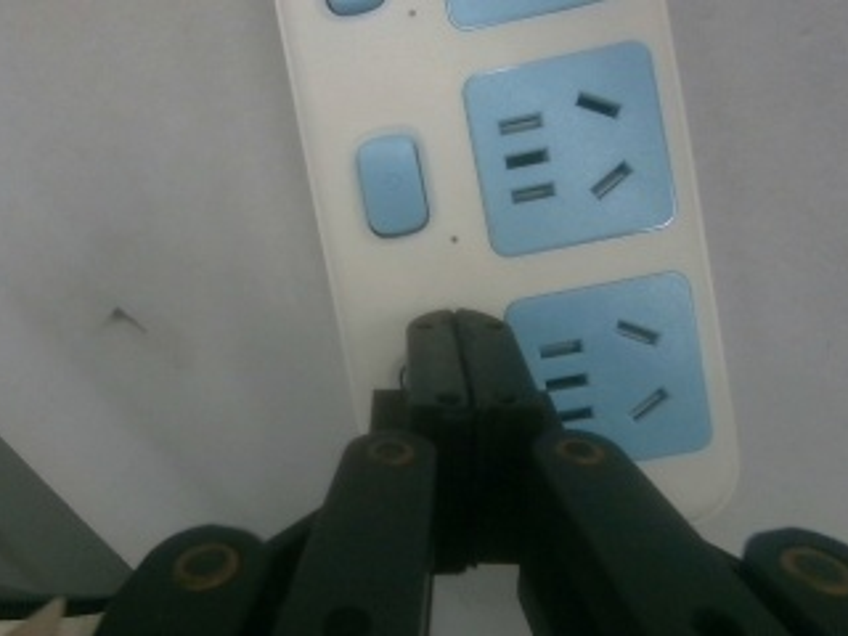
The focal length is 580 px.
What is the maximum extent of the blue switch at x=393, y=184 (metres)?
0.018
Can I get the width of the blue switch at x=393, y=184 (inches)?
0.4
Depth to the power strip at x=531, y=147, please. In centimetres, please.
10.4
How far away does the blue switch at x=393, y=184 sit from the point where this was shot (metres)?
0.106
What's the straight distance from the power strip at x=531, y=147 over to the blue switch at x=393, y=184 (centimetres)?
2.6
